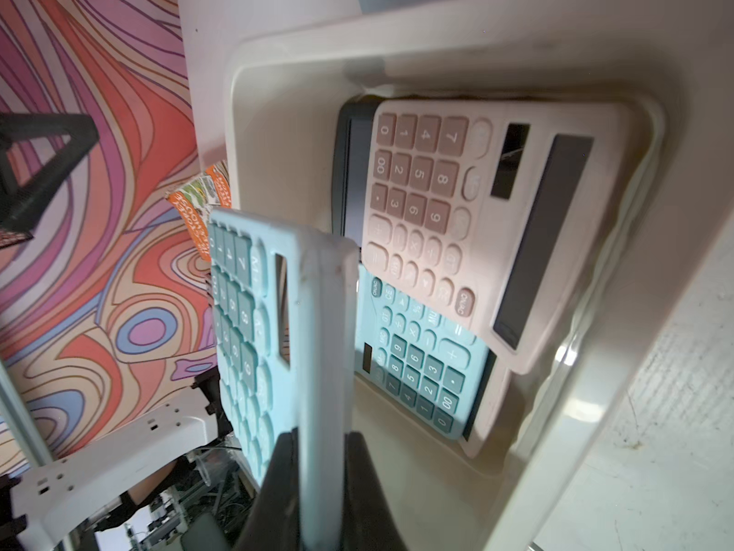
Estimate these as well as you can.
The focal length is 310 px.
In this picture, how far from the camera is the surface at <72, 312>?
=> Roughly 489 millimetres.
What is the distance between the surface at <329, 177> and the surface at <631, 331>, measured point to point?
=> Best guess: 214 millimetres.
Of the two, the surface at <415, 384> and the surface at <618, 98>, which is closest to the camera?
=> The surface at <618, 98> is closest.
From the camera, how far is the surface at <631, 331>?
=> Close to 94 millimetres.
The surface at <329, 177> nearer to the lens than the surface at <532, 209>? Yes or no?
=> No
